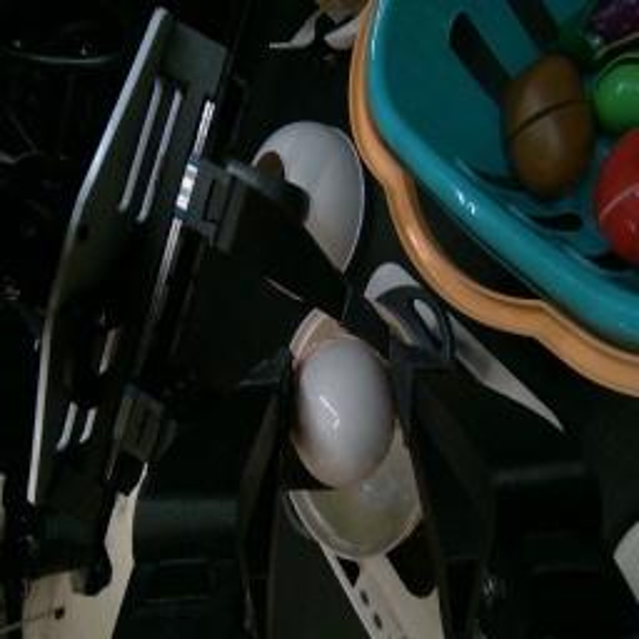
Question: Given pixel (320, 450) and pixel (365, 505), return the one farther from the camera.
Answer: pixel (365, 505)

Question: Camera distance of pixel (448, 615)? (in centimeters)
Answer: 10.0 cm

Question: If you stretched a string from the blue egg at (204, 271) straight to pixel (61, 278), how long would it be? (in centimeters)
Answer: blue egg not found

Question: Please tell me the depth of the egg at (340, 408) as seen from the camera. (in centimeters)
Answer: 12.6 cm

